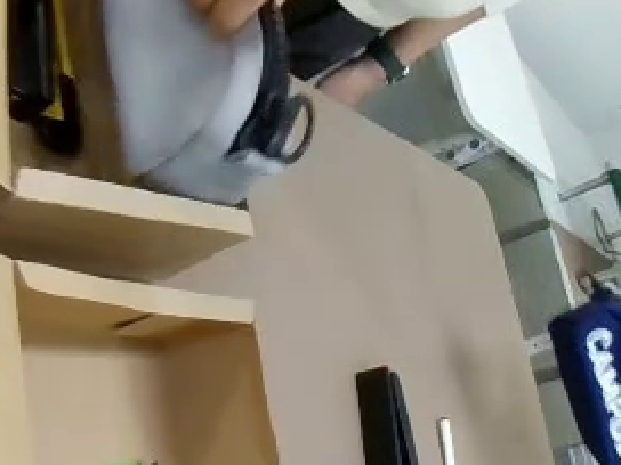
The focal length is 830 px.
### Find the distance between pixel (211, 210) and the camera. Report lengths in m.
Relative to the camera, pixel (211, 210) sits at a depth of 0.480 metres.

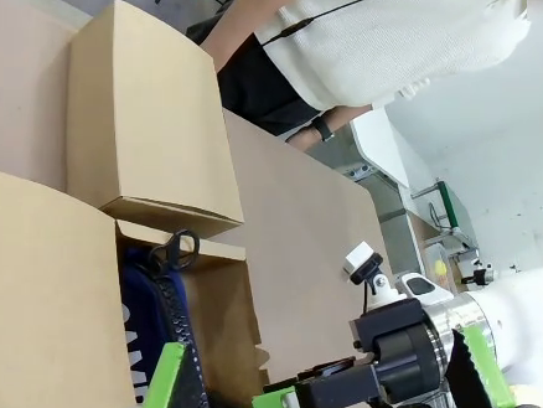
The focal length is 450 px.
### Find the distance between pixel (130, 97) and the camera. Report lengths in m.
Relative to the camera, pixel (130, 97) sits at a depth of 0.421 metres.

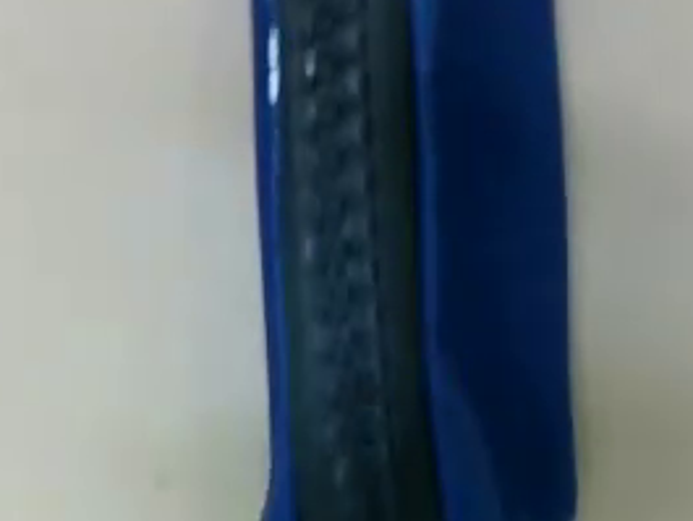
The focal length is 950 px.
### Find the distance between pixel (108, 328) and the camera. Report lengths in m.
Relative to the camera, pixel (108, 328) sits at a depth of 0.270 metres.

